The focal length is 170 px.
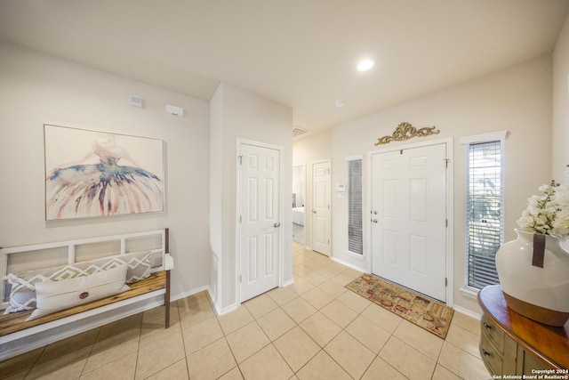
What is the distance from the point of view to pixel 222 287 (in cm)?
210

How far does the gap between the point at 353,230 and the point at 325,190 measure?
96 centimetres

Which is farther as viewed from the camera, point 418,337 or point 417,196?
point 417,196

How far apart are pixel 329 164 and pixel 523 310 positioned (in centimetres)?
298

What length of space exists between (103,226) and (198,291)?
141 centimetres

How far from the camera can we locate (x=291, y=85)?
2.17 metres

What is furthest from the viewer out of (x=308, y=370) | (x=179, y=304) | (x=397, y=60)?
(x=179, y=304)

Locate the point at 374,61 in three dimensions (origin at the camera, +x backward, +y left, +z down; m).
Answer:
(-1.76, -0.91, -1.29)

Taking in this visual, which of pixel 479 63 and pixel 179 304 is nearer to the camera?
pixel 479 63

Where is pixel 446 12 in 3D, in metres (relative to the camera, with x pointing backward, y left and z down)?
(-1.27, -1.18, -1.29)

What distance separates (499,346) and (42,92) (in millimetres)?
3942

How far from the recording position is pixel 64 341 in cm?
169

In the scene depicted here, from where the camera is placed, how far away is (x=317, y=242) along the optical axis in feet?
12.9

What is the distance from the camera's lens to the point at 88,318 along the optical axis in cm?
186

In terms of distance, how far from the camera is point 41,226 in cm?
166

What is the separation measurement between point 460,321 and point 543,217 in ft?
5.82

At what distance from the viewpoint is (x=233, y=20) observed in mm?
1359

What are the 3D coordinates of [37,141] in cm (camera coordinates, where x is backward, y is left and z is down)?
(-164, 232, -45)

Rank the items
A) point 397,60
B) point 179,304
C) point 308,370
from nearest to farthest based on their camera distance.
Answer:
1. point 308,370
2. point 397,60
3. point 179,304

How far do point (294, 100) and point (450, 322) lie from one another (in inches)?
129

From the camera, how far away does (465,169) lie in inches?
81.7

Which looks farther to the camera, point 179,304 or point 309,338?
point 179,304

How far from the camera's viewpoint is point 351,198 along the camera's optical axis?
3309mm
